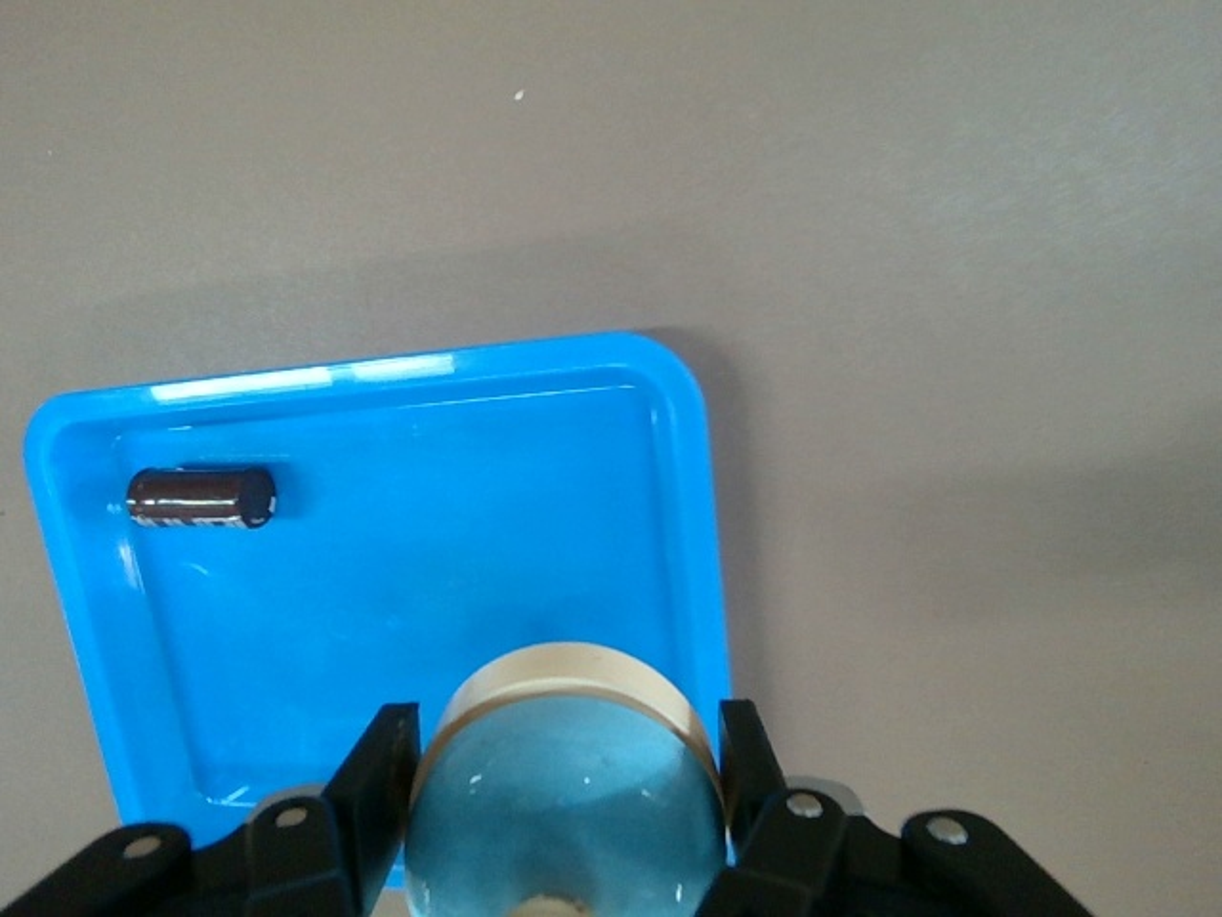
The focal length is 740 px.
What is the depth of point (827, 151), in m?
0.293
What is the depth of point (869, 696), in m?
0.337
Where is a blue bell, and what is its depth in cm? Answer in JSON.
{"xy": [566, 824], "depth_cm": 11.6}
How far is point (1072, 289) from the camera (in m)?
0.287
